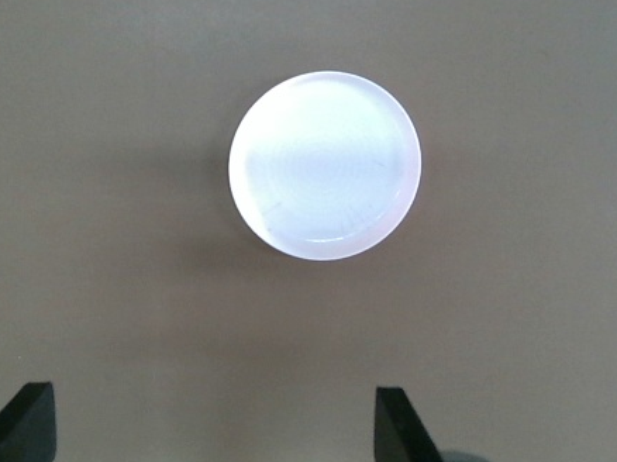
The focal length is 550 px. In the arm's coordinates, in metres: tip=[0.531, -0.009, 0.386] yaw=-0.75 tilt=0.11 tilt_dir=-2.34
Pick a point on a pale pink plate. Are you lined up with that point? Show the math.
Pale pink plate: pixel (324, 166)
Where the gripper would land: (241, 175)
Gap right in the picture ~ 0.084 m
Gap up in the picture ~ 0.006 m
Picture right, in the arm's axes = (cos(yaw), sin(yaw)) = (cos(-0.75), sin(-0.75)) = (0.732, -0.682)
Picture up, in the arm's axes = (-sin(yaw), cos(yaw)) = (0.682, 0.732)
Move = gap right * picture right + gap up * picture up = 0.084 * (0.732, -0.682) + 0.006 * (0.682, 0.732) = (0.066, -0.053) m
Goal = tip + move = (0.531, -0.009) + (0.066, -0.053) = (0.597, -0.062) m
Distance to move = sqrt(0.066**2 + (-0.053)**2) = 0.085 m
Lined up (within 0.02 m)? 0.085 >= 0.02, so no
